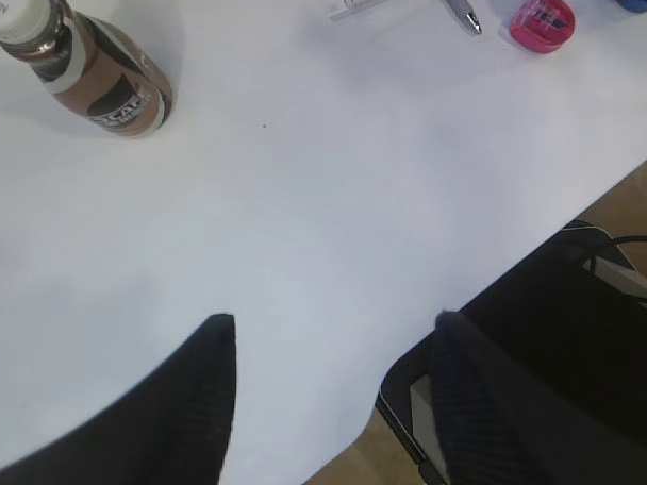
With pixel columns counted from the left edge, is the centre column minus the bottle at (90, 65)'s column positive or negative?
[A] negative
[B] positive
[B]
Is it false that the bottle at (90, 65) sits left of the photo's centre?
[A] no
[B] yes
[A]
